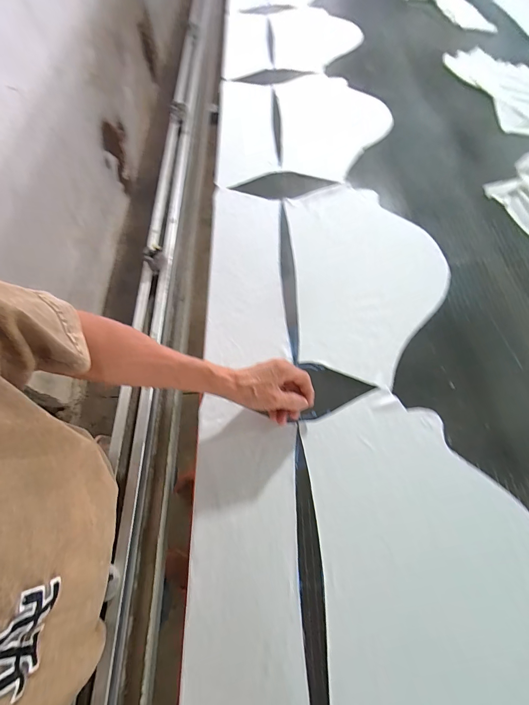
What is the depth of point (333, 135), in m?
1.10
